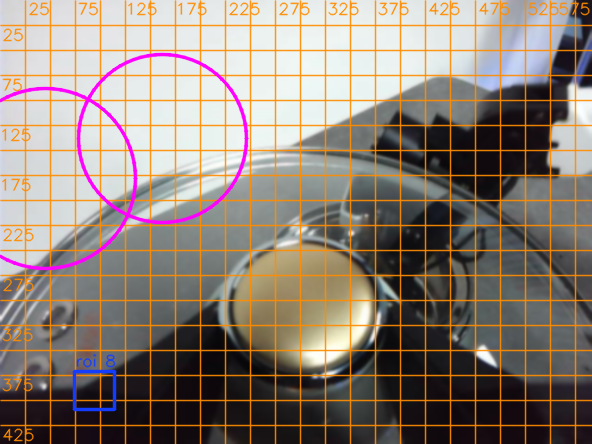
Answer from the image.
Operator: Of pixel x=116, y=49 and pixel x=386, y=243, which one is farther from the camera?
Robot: pixel x=116, y=49
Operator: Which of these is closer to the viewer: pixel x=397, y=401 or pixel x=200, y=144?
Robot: pixel x=397, y=401
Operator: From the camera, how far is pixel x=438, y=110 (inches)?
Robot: 39.2 in
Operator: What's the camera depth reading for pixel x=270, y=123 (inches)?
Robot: 33.9 in
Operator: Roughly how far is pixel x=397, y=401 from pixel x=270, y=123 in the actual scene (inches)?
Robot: 31.5 in
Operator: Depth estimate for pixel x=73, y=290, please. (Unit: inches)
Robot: 7.0 in
